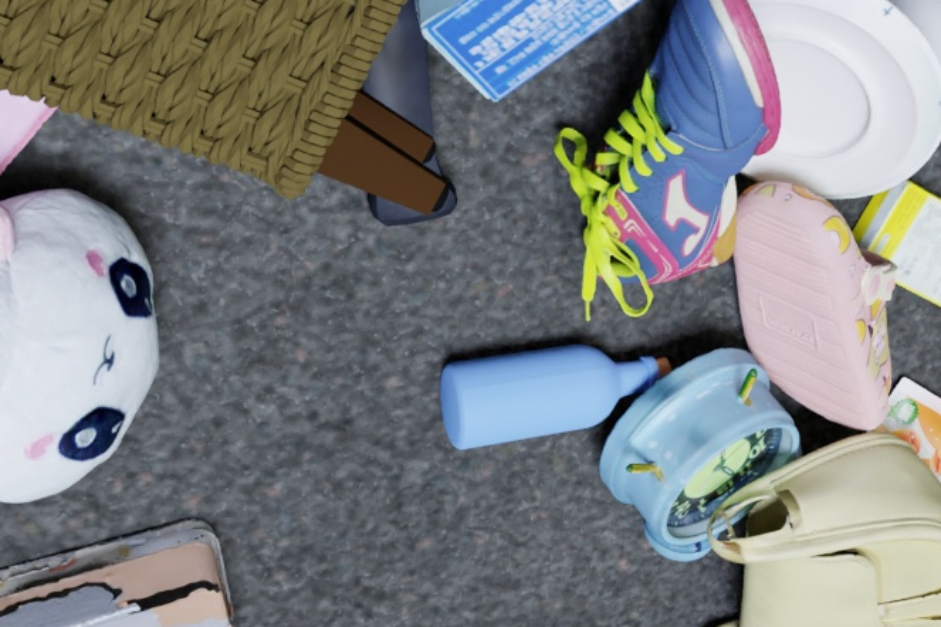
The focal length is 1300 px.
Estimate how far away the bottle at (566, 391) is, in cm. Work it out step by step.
Edge pixels: (439, 398), (666, 366)
True size across the line of sight ≈ 13.0 cm
Size in pixels = √((666 - 439)² + (398 - 366)²) = 229 px
Distance = focal length × true size / size in pixels = 1300 × 13.0 / 229 = 73.8 cm
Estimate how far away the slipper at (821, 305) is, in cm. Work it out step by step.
Edge pixels: (812, 192), (812, 410)
True size across the line of sight ≈ 12.9 cm
Size in pixels = 410 - 192 = 218 px
Distance = focal length × true size / size in pixels = 1300 × 12.9 / 218 = 76.9 cm
